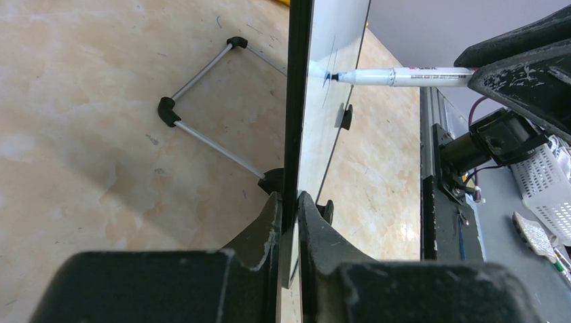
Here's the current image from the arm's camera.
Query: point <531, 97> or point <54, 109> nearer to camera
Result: Point <531, 97>.
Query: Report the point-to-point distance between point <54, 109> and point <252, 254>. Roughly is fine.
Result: Around 185mm.
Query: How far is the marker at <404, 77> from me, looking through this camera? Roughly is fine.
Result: Around 150mm.
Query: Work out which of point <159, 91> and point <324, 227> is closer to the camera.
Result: Point <324, 227>.
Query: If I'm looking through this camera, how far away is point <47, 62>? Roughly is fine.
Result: Around 197mm.
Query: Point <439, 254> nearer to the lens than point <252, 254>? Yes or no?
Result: No.
